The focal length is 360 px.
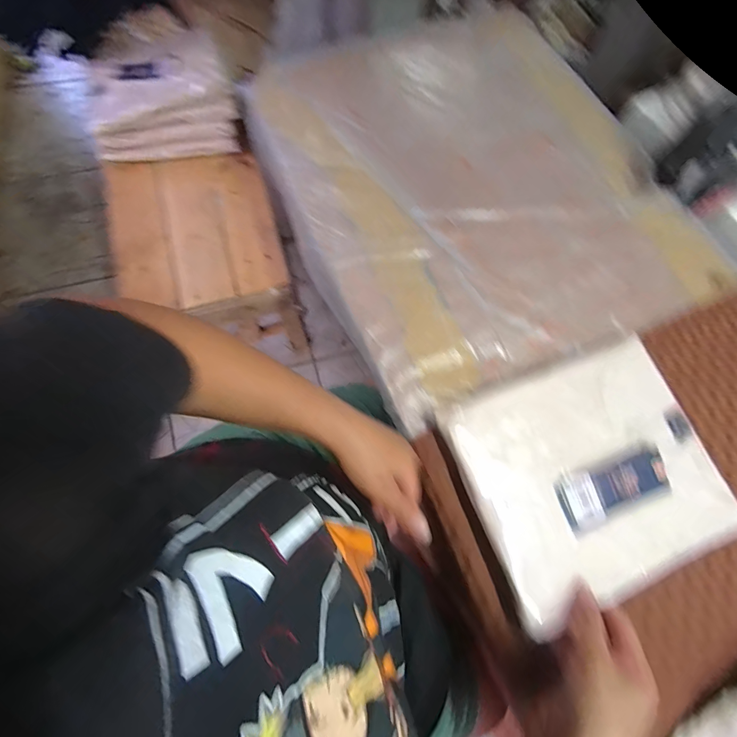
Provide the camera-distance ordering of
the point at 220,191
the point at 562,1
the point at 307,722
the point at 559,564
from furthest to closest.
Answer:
the point at 562,1, the point at 220,191, the point at 559,564, the point at 307,722

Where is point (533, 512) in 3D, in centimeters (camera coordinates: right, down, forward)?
(15.4, 13.2, 33.1)

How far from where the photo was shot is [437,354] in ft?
1.323

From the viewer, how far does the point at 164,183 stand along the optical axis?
0.678 meters

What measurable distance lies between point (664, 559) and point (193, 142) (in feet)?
3.131

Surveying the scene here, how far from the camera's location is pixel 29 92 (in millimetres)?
1210

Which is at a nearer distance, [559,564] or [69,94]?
[559,564]

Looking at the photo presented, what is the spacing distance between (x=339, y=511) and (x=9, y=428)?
0.776ft

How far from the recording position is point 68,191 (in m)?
1.232

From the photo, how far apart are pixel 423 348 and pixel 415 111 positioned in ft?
1.228

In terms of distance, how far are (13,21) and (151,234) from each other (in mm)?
406

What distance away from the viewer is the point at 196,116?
66.3cm

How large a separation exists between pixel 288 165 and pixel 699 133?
1.669 ft

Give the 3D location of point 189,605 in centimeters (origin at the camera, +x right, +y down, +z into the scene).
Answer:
(-7.6, 10.1, 15.5)

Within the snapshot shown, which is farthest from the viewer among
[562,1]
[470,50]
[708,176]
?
[562,1]

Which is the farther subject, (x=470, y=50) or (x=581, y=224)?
(x=470, y=50)

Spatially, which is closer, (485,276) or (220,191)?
(485,276)

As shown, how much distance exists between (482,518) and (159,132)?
33.31 inches

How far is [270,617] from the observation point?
17.8cm

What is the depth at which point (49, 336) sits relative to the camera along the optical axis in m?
0.210

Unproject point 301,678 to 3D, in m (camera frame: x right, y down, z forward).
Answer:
(-0.033, 0.154, 0.181)

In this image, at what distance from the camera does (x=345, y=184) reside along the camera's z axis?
0.469 meters

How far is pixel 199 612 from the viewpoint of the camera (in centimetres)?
15.7
